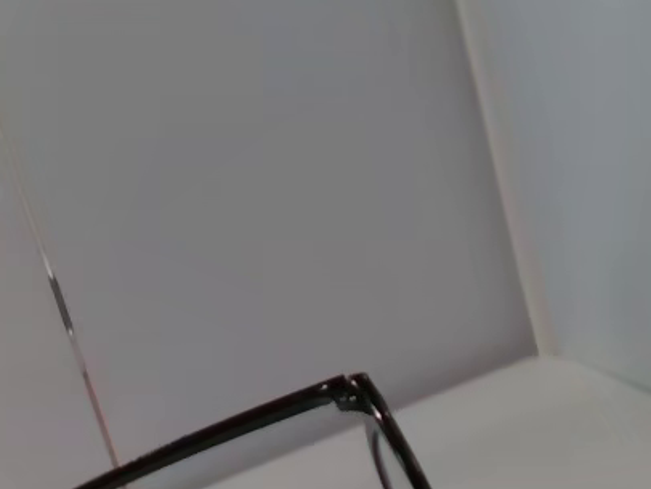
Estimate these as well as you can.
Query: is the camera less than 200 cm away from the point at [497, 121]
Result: Yes.
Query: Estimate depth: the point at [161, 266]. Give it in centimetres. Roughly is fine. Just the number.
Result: 74
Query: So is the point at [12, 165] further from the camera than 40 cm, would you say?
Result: Yes.
